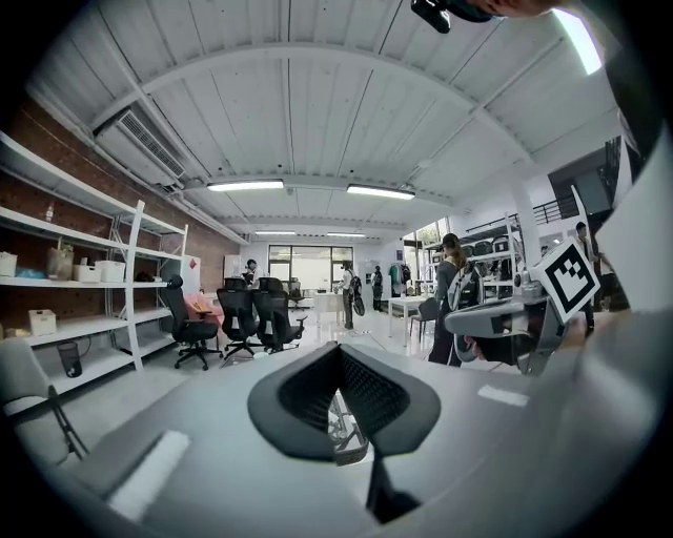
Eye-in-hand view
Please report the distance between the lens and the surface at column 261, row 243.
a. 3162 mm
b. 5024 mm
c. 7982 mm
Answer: b
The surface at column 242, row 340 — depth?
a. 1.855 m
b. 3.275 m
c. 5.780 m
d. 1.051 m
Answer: a
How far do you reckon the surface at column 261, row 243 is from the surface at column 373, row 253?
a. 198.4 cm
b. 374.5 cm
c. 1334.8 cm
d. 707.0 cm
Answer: b
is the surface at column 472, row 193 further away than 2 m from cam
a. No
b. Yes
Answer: b
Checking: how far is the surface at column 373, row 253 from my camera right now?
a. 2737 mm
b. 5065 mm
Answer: b
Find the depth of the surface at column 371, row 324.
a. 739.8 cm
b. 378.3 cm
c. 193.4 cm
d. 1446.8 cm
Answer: b
